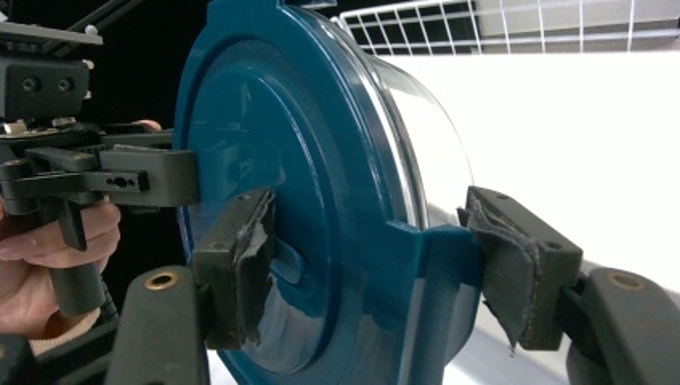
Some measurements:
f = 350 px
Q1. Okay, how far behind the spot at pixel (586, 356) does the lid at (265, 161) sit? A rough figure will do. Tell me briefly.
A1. Depth difference is 40 mm.

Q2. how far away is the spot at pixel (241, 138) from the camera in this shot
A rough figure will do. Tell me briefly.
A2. The camera is 117 mm from the spot at pixel (241, 138).

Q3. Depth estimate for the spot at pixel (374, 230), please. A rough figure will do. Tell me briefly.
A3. The spot at pixel (374, 230) sits about 73 mm away.

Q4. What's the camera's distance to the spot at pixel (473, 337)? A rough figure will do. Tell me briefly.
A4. The depth is 340 mm.

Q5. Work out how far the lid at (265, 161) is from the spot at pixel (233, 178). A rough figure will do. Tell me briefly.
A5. roughly 33 mm

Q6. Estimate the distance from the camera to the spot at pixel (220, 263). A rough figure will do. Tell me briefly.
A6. It's about 65 mm away.

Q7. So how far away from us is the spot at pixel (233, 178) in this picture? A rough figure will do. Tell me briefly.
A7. Around 129 mm.

